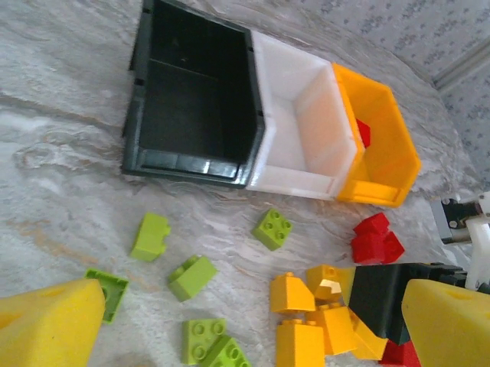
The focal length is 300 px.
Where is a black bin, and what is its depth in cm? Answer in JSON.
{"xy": [194, 126], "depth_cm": 34.4}
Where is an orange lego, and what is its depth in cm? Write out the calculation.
Location: (292, 297)
Endpoints: (270, 292), (310, 292)
Size in the image = 310 - 270 = 40 px
Physical size ~ 3.9 cm
Depth = focal length * physical size / size in the image = 300 * 3.9 / 40 = 29.2 cm
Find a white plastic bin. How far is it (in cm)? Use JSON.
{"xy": [308, 148], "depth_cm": 40.3}
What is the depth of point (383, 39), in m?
0.698
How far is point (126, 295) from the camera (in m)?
0.241
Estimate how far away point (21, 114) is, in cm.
26.2
